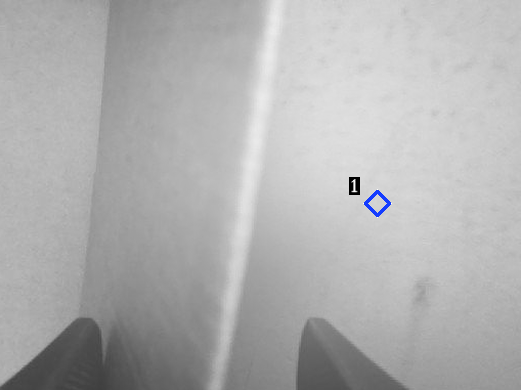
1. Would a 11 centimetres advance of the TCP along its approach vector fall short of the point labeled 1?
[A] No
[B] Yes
A
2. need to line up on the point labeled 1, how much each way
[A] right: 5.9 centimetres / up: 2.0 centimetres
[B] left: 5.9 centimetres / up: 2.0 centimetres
A
